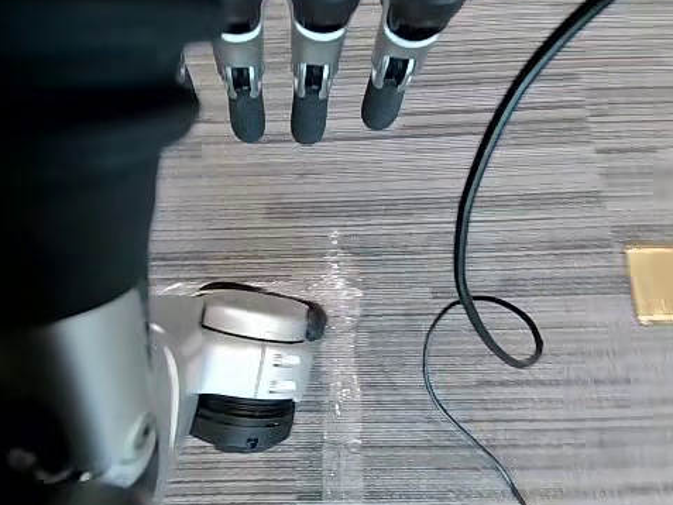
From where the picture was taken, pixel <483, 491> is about 65 cm away.
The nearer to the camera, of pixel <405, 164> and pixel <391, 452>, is pixel <391, 452>.
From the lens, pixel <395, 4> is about 10 cm away.
